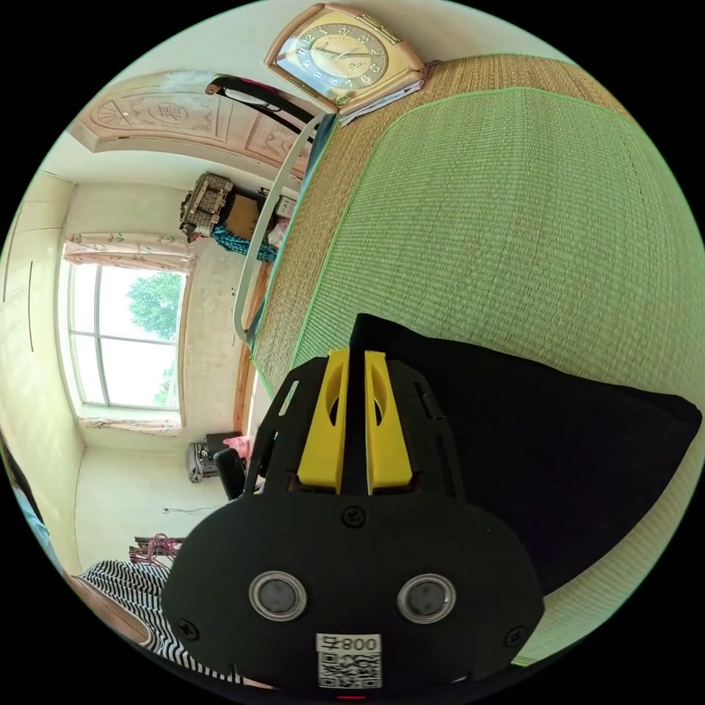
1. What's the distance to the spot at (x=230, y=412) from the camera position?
Around 268.6 cm.
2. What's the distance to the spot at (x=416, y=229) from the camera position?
Around 20.7 cm.
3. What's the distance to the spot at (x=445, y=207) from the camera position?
Around 17.8 cm.
